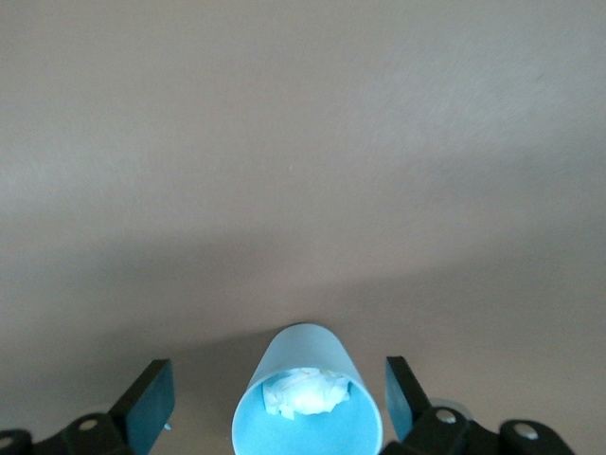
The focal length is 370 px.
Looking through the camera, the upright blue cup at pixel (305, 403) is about 7.9 in away.
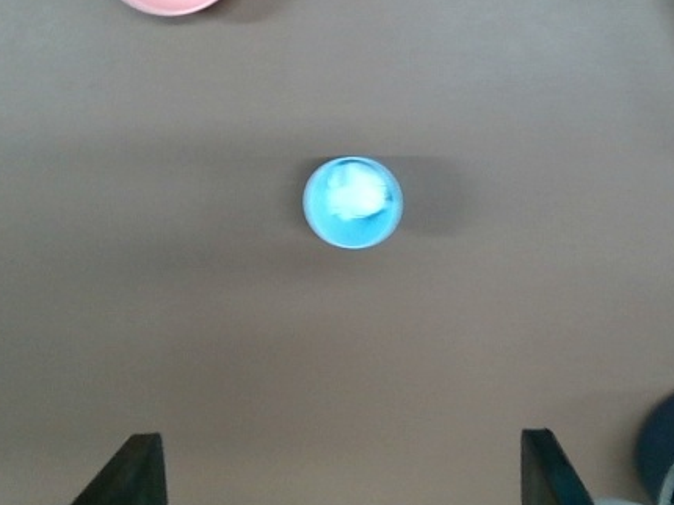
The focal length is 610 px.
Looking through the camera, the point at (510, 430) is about 24.7 in away.
